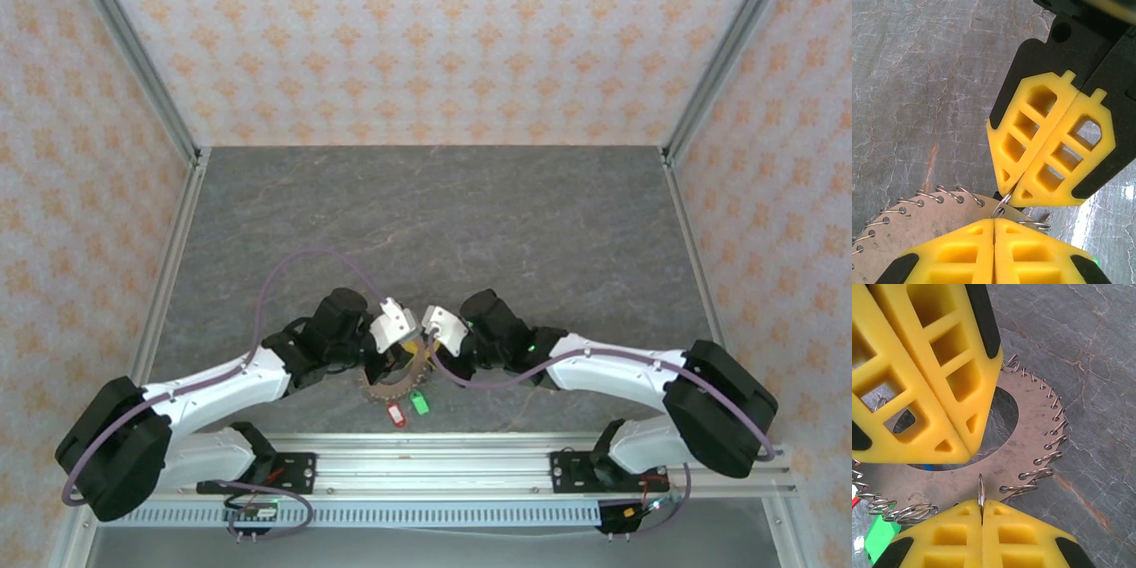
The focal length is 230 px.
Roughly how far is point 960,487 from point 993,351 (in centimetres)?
7.0

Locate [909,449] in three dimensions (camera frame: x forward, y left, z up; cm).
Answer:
(6.4, 2.4, -0.7)

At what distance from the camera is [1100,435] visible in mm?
184

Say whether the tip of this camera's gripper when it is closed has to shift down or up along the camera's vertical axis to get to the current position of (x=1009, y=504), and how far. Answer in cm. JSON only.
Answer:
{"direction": "down", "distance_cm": 2.2}

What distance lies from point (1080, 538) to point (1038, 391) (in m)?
0.102

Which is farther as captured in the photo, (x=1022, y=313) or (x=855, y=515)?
(x=1022, y=313)

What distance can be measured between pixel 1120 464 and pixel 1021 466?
0.099 metres

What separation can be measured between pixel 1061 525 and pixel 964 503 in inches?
4.00

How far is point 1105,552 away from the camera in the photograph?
15.3 centimetres

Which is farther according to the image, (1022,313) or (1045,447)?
(1022,313)

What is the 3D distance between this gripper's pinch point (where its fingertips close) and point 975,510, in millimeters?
15

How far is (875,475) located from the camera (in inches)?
4.80

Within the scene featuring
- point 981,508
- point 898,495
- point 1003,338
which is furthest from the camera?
point 1003,338

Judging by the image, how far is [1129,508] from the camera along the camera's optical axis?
164mm

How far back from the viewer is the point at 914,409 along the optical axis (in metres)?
0.065

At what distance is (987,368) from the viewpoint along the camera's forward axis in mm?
71

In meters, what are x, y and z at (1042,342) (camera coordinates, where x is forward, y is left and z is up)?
(0.220, -0.045, 0.079)

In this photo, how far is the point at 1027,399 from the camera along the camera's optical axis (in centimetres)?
14.8

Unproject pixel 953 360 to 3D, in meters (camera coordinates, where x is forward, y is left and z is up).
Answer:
(0.064, 0.011, 0.018)

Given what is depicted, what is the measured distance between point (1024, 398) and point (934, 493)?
0.258 ft

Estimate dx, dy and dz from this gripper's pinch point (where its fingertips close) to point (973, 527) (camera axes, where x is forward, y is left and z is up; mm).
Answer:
(-25, 2, 4)

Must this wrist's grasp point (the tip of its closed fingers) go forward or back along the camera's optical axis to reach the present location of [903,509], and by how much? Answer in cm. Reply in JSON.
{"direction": "forward", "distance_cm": 1.8}

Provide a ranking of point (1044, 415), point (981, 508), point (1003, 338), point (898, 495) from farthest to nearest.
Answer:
point (1003, 338) → point (1044, 415) → point (898, 495) → point (981, 508)

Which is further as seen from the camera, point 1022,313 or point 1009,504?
point 1022,313

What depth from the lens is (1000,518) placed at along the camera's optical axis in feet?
0.242

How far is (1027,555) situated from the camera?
0.059 metres

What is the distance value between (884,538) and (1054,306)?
253 mm
